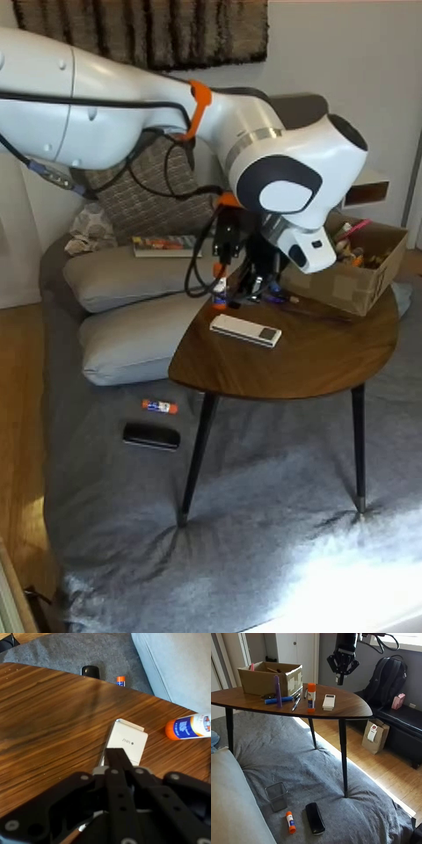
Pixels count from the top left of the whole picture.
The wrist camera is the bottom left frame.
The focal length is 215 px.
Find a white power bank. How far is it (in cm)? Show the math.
Pixel: (128, 742)
Edges: (109, 734), (144, 748)
Apparent size = sqrt((144 - 109)**2 + (748 - 734)**2) = 38 px
Real size ~ 4.5 cm
Distance = focal length * real size / apparent size = 215 * 4.5 / 38 = 25.5 cm
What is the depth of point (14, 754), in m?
0.238
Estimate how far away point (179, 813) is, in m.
0.085
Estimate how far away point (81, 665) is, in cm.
75.3
